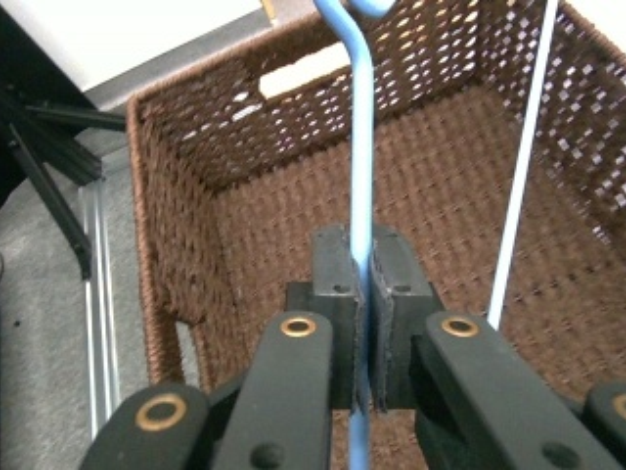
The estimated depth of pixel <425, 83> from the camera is 34.4 centimetres.
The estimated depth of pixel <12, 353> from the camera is 108.7 centimetres.
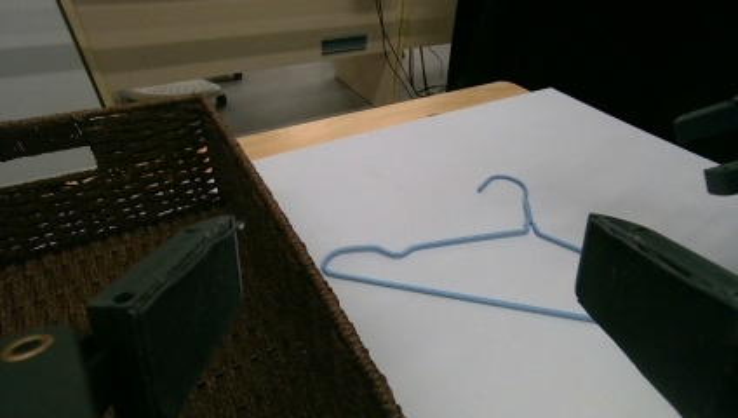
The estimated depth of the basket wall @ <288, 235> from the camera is 19.5 centimetres.
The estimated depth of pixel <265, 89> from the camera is 195.8 centimetres.
